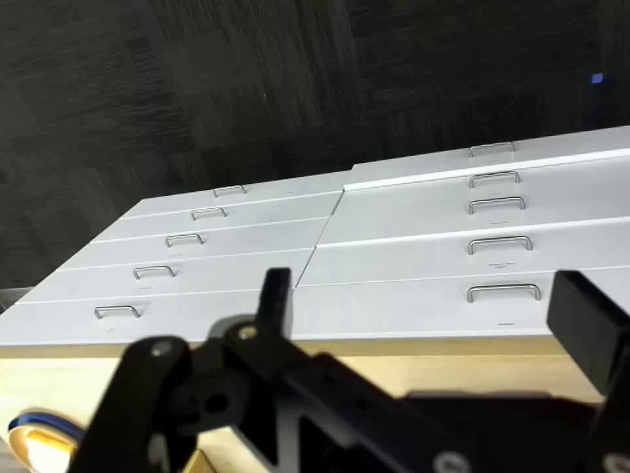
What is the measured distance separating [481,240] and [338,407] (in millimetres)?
885

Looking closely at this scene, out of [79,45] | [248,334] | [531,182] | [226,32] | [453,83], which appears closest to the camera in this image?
[248,334]

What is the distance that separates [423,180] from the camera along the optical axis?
4.030 feet

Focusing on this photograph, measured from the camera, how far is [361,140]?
1.509 meters

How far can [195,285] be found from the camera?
1.086 meters

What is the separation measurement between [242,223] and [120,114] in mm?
725

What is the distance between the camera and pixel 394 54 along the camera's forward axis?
4.409ft

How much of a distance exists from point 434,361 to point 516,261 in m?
0.264

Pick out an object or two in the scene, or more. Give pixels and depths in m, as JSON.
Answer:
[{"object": "drawer", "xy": [382, 311], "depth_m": 0.819}]

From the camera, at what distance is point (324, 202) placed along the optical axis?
1294mm

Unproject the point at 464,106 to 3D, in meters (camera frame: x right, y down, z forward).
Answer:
(0.426, -0.370, 1.359)

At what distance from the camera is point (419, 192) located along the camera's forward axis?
117.5cm

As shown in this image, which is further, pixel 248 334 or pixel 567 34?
pixel 567 34

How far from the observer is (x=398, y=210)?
1.130 metres

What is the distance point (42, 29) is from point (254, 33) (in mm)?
735

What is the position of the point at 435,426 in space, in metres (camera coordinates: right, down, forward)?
(0.019, 0.030, 0.076)

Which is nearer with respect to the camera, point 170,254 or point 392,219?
point 392,219

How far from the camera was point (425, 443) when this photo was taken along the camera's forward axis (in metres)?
0.072
